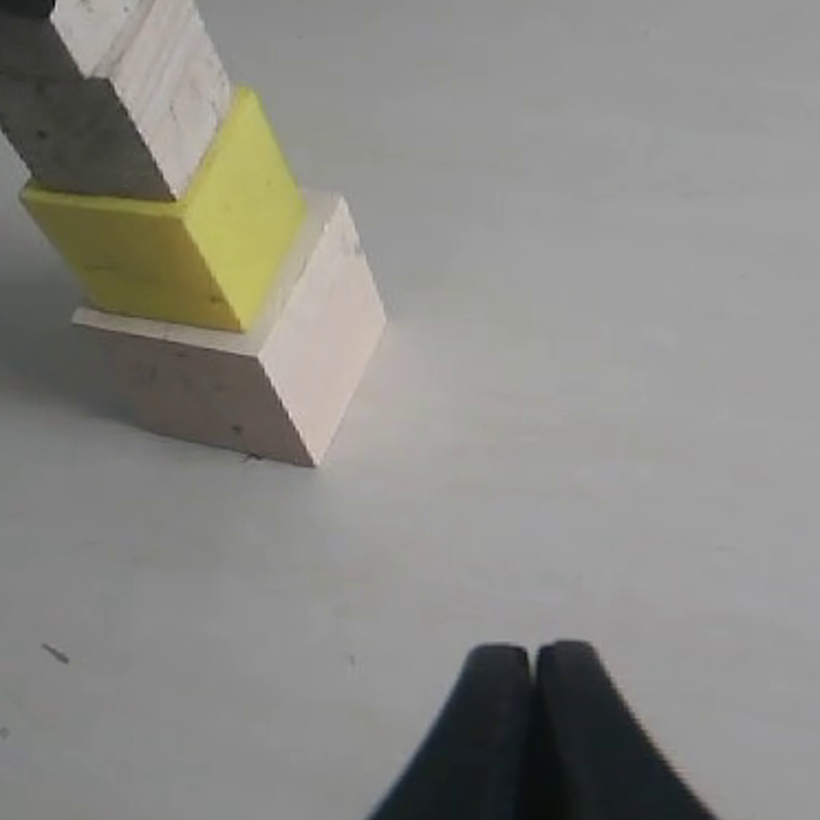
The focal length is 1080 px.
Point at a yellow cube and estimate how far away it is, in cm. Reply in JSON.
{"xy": [192, 261], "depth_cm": 35.9}
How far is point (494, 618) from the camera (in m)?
0.406
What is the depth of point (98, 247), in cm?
36.7
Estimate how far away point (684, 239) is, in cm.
49.6
